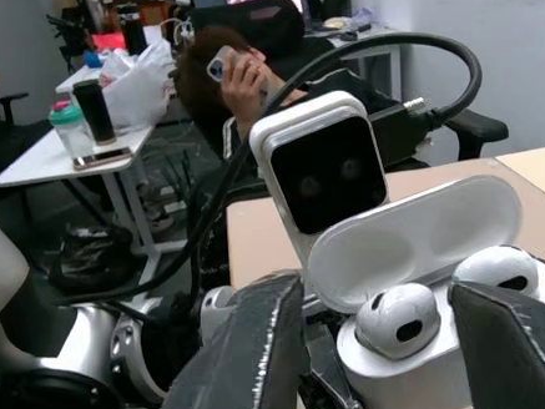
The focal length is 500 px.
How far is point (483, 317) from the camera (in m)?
0.084
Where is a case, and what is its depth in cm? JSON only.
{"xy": [414, 238], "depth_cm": 14.0}
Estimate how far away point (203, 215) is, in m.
0.250
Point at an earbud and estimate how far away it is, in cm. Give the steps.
Location: (399, 319)
Opposite edges: (360, 341), (435, 304)
Apparent span = sqrt((435 - 360)^2 + (341 - 304)^2) = 84 px
True span ≈ 2.0 cm
Distance = focal length * true span / apparent span = 500 * 2.0 / 84 = 11.9 cm
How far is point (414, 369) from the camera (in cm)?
11.4
